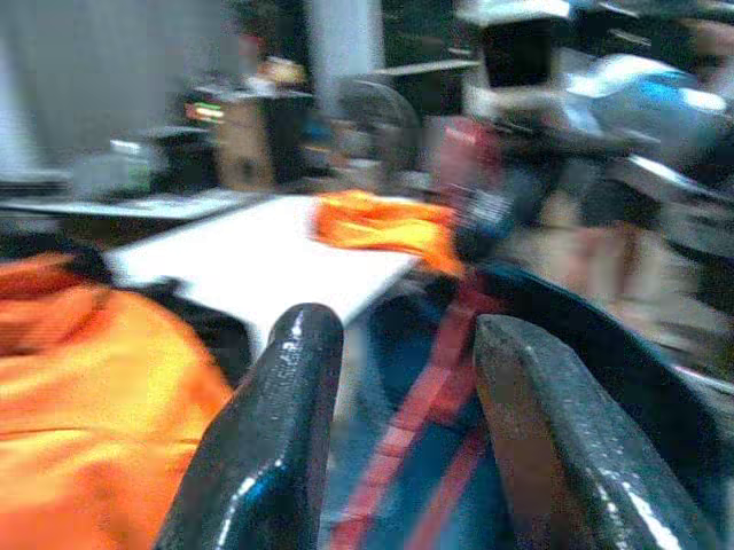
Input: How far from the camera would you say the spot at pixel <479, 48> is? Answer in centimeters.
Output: Around 21.3 centimeters
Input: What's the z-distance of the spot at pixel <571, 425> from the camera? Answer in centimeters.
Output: Around 6.2 centimeters
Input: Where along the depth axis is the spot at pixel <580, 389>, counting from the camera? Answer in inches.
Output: Around 2.7 inches
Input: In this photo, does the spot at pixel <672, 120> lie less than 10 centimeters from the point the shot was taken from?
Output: No
